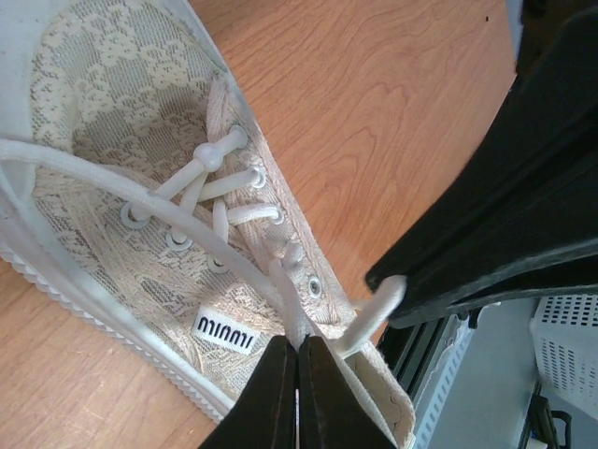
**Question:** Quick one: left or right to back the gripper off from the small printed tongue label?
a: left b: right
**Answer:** b

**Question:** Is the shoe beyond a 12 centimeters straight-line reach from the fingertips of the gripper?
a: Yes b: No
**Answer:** b

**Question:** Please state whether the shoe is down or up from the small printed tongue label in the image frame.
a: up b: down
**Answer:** a

